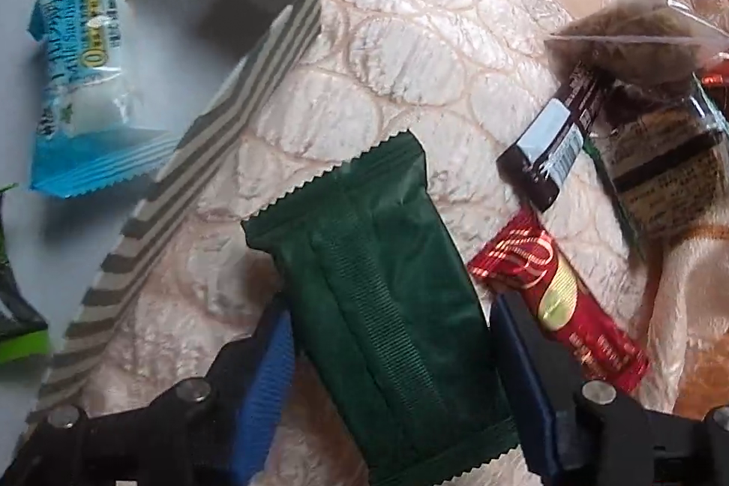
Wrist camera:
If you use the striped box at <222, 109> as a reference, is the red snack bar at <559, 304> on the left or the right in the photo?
Right.
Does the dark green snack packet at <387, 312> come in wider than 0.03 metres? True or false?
True.
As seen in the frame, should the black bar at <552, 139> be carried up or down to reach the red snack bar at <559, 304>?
Down.
